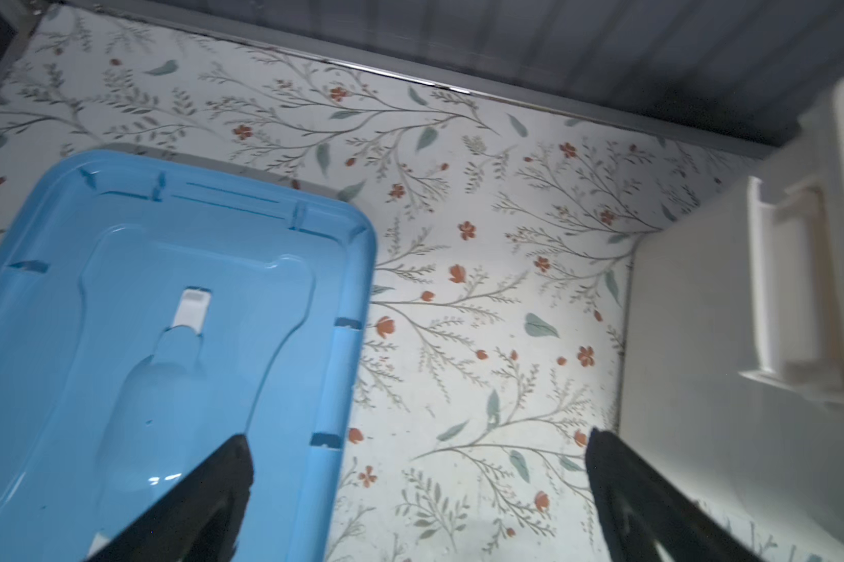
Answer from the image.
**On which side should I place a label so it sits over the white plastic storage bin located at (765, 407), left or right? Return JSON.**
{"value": "right"}

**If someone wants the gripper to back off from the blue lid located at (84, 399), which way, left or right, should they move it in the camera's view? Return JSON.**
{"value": "right"}

